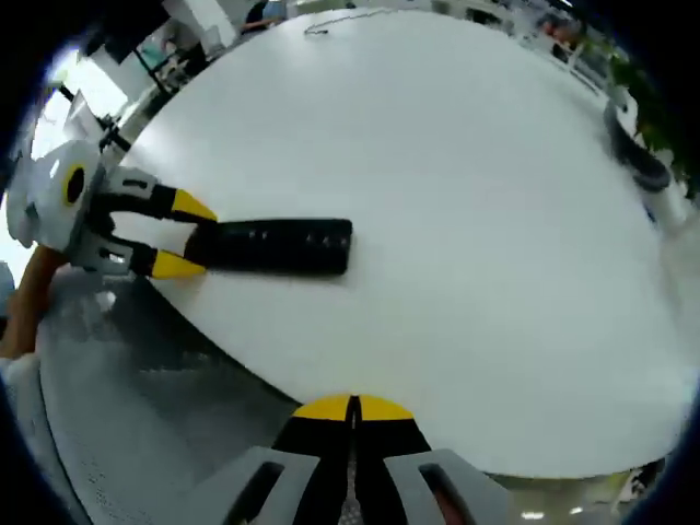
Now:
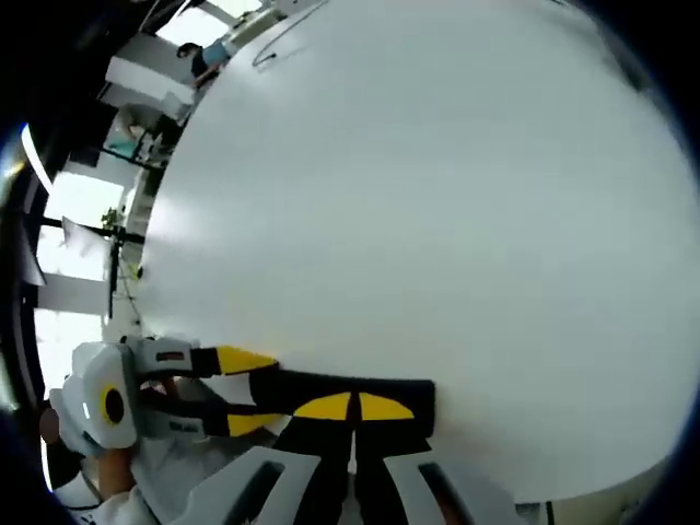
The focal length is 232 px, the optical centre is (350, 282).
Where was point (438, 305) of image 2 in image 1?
[367, 210]
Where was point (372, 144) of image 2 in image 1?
[363, 108]
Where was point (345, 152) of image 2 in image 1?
[341, 108]
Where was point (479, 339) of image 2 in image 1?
[396, 243]
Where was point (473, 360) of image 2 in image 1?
[386, 259]
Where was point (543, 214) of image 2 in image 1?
[474, 180]
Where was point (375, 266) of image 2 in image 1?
[329, 175]
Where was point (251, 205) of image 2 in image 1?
[250, 124]
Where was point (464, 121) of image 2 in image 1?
[437, 115]
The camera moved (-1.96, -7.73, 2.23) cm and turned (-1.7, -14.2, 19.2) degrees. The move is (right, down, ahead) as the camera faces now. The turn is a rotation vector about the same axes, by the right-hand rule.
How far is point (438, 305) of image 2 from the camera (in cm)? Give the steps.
In image 1: (367, 210)
Lens distortion: small
Corrected for the turn = (367, 210) rotated by (1.7, 14.2, -19.2) degrees = (399, 188)
Parallax in y = 188 - 305 = -117 px
Pixels from centre = 188 - 282 = -94 px
Depth = (focal length * move down - pixels from centre * move ahead) / parallax = (232 * (-7.73) - (-94) * 2.23) / (-117) = (-1793.36 - (-209.62)) / (-117) = -1583.74 / (-117) = 13.5 cm
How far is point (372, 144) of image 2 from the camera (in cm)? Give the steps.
In image 1: (363, 108)
Lens distortion: too large to triangulate
Estimated depth ~ 16.1 cm
